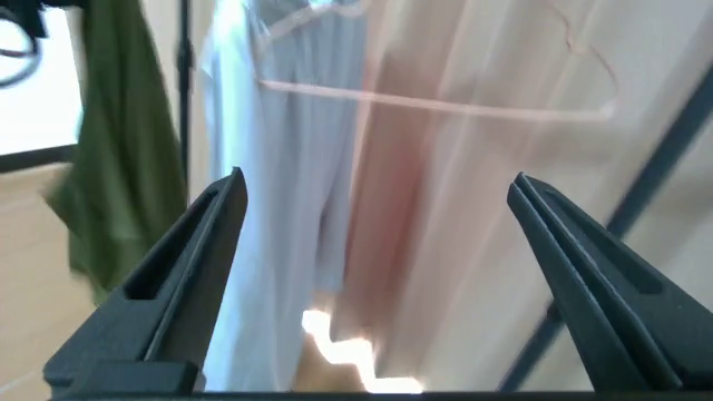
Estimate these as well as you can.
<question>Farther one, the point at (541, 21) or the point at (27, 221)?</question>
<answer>The point at (27, 221) is deeper.</answer>
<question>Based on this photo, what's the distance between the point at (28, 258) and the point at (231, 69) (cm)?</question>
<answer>About 124.7cm.</answer>
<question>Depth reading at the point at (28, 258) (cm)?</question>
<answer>Close to 118.8cm.</answer>
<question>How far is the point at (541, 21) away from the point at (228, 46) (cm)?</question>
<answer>Looks like 44.6cm.</answer>
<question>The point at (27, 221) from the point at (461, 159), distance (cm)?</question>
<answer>About 155.8cm apart.</answer>
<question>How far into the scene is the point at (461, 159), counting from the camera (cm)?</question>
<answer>68.9cm from the camera.</answer>
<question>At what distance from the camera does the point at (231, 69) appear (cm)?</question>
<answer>Somewhere near 44.4cm.</answer>
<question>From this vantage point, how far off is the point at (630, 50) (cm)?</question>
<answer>Maybe 48.3cm.</answer>
